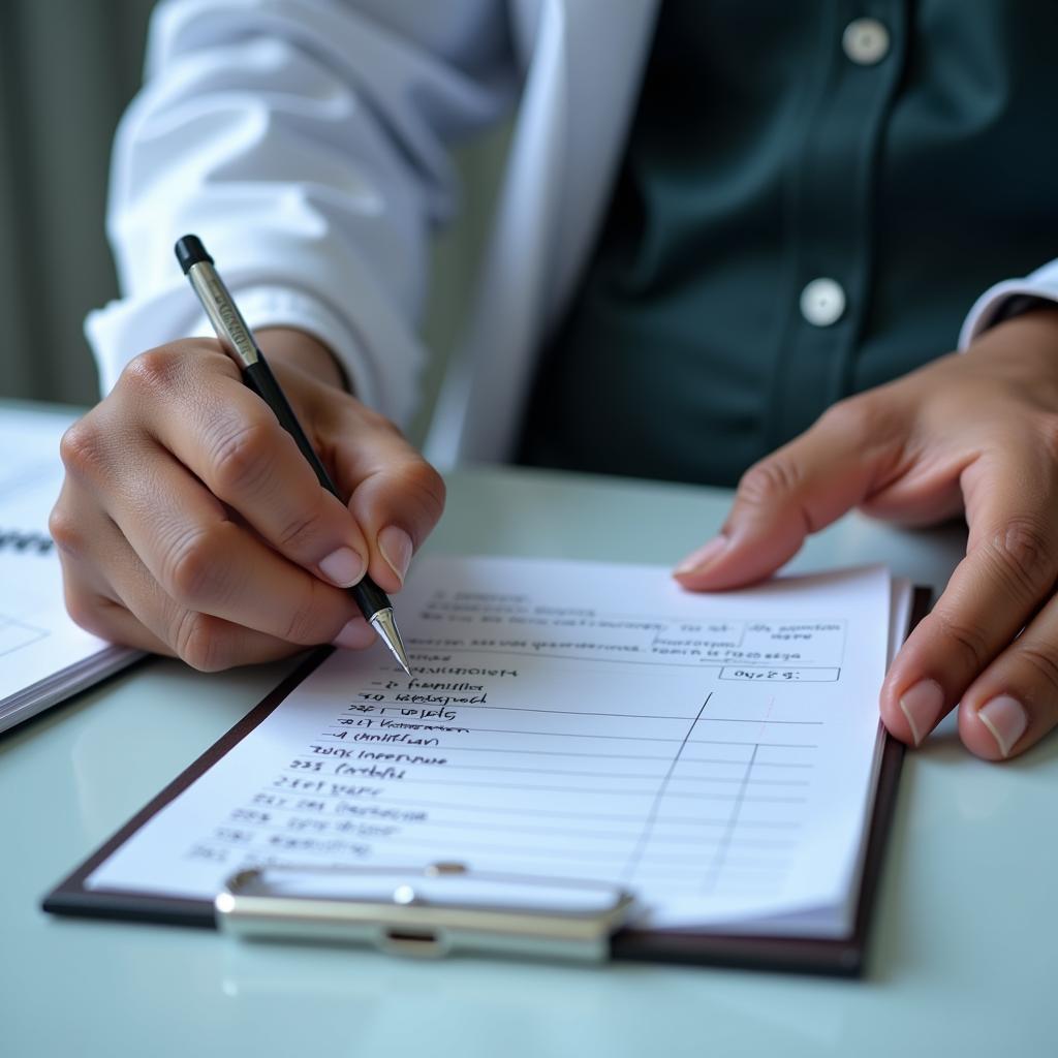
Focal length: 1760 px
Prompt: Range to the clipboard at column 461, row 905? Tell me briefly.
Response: About 35.9 centimeters from the camera.

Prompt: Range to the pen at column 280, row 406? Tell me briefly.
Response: About 47.4 centimeters from the camera.

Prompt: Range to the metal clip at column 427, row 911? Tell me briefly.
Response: About 35.7 centimeters from the camera.

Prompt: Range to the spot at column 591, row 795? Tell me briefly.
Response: About 39.7 centimeters from the camera.

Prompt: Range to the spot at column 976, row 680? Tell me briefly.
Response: About 43.4 centimeters from the camera.

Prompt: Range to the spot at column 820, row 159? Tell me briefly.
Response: About 66.7 centimeters from the camera.

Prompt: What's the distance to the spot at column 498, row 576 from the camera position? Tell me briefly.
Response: The camera is 53.8 centimeters from the spot at column 498, row 576.

